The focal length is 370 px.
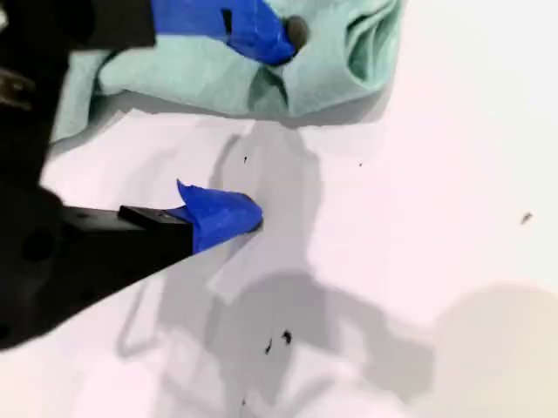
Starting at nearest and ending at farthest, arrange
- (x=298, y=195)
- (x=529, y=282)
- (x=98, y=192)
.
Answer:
(x=529, y=282)
(x=298, y=195)
(x=98, y=192)

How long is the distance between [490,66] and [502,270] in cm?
6.2

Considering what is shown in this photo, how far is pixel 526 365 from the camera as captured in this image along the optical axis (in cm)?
9.4

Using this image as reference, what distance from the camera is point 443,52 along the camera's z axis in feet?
0.38

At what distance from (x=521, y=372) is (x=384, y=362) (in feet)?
0.11

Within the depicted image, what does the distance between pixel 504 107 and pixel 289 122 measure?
7.0 centimetres

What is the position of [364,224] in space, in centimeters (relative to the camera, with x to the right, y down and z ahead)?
(2.1, 0.8, 12.0)

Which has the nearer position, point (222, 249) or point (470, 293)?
point (470, 293)

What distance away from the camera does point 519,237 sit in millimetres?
98

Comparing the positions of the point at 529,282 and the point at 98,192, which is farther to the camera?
the point at 98,192

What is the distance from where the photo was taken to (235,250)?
0.15 metres

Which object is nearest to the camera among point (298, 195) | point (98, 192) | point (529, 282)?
point (529, 282)

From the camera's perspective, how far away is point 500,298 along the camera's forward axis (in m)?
0.10

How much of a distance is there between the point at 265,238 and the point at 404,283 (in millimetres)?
53

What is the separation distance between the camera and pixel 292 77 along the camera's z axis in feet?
0.39

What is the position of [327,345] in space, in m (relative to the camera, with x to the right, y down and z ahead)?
(0.009, 0.051, 0.121)

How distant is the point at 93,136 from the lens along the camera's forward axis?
210 millimetres

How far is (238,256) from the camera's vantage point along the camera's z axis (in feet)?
0.48

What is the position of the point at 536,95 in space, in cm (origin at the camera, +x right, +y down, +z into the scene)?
(6.2, -3.1, 10.0)

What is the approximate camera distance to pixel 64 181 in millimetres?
219

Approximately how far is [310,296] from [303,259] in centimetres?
1.4

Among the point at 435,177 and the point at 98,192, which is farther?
the point at 98,192

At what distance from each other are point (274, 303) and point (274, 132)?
7.0 cm
